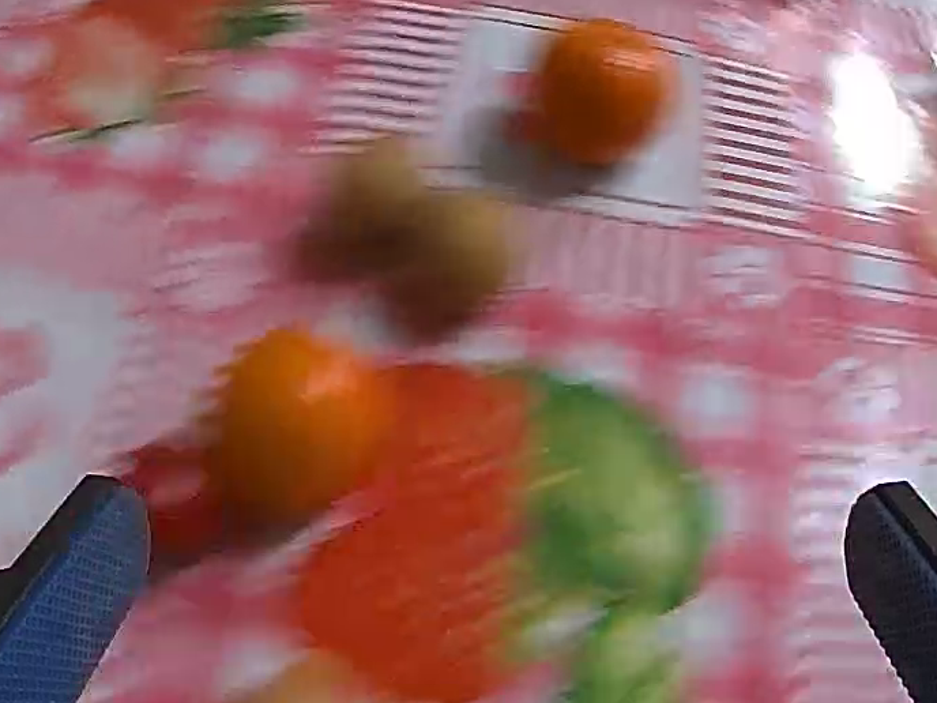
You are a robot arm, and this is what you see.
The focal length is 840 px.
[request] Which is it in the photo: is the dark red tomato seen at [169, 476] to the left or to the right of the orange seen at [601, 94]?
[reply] left
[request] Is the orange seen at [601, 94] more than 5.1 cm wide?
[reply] no
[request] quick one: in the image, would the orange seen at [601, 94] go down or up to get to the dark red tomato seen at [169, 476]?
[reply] down
